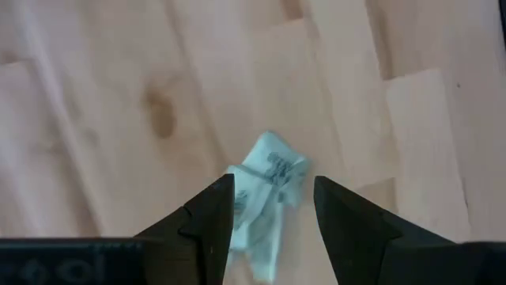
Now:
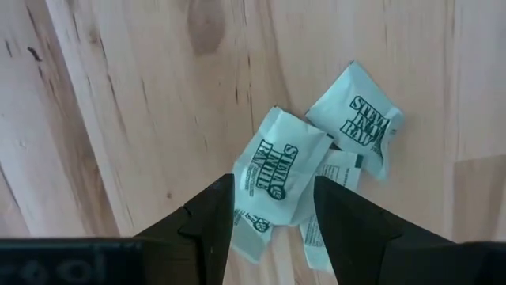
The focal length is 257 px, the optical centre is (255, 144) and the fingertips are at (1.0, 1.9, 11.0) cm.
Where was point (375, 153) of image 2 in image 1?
[291, 190]
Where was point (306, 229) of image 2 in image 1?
[254, 251]
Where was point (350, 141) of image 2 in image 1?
[271, 184]
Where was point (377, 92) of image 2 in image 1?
[286, 148]
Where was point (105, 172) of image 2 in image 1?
[101, 211]
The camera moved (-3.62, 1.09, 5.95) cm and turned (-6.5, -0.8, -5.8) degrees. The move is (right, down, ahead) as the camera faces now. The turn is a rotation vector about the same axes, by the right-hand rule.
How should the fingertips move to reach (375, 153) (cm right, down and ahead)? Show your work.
Match in image 1: (291, 190)
Lens distortion: small
With the camera's turn undone = (291, 190) rotated by (6.5, 0.8, 5.8) degrees = (291, 164)
Parallax in x = 291 - 375 = -84 px
Pixels from centre = 291 - 255 = 36 px
Depth = (focal length * move right - pixels from centre * move ahead) / parallax = (257 * (-3.62) - 36 * 5.95) / (-84) = (-930.34 - 214.2) / (-84) = -1144.54 / (-84) = 13.6 cm
Right of the camera = (x - centre x) * depth / focal length = (375 - 255) * 13.6 / 257 = 6.4 cm
Down from the camera = (y - centre y) * depth / focal length = (153 - 144) * 13.6 / 257 = 0.5 cm
From the fingertips = (right, down, depth) - fingertips = (6.4, 0.5, 13.6) - (1.0, 1.9, 11.0) = (5.4, -1.4, 2.6) cm
Between the fingers? no
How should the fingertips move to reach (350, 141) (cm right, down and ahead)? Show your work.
Match in image 1: (271, 184)
Lens distortion: small
With the camera's turn undone = (271, 184) rotated by (6.5, 0.8, 5.8) degrees = (272, 156)
Parallax in x = 272 - 350 = -78 px
Pixels from centre = 272 - 255 = 17 px
Depth = (focal length * move right - pixels from centre * move ahead) / parallax = (257 * (-3.62) - 17 * 5.95) / (-78) = (-930.34 - 101.15) / (-78) = -1031.49 / (-78) = 13.2 cm
Right of the camera = (x - centre x) * depth / focal length = (350 - 255) * 13.2 / 257 = 4.9 cm
Down from the camera = (y - centre y) * depth / focal length = (141 - 144) * 13.2 / 257 = -0.2 cm
From the fingertips = (right, down, depth) - fingertips = (4.9, -0.2, 13.2) - (1.0, 1.9, 11.0) = (3.9, -2.1, 2.2) cm
Between the fingers? no
